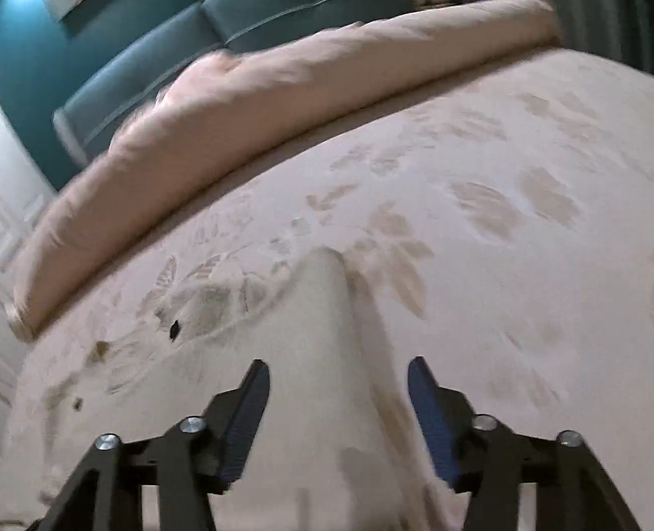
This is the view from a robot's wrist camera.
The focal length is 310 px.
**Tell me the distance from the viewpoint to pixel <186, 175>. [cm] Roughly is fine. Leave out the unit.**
51

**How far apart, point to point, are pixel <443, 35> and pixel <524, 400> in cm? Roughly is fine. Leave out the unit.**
64

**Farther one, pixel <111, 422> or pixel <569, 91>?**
pixel <569, 91>

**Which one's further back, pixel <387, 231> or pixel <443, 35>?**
pixel <443, 35>

